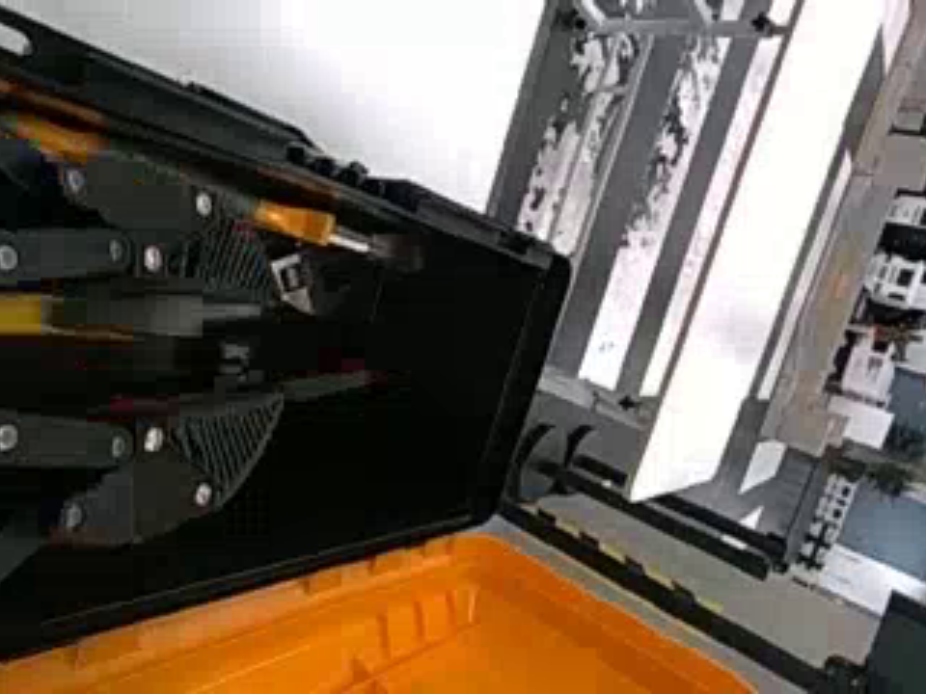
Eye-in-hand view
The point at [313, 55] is 0 mm above the table.
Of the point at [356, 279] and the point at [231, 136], the point at [231, 136] is higher.
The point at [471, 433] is 122 mm above the table.
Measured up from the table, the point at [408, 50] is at 0 mm.
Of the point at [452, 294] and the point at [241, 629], the point at [452, 294] is lower.
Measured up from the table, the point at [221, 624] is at 136 mm.
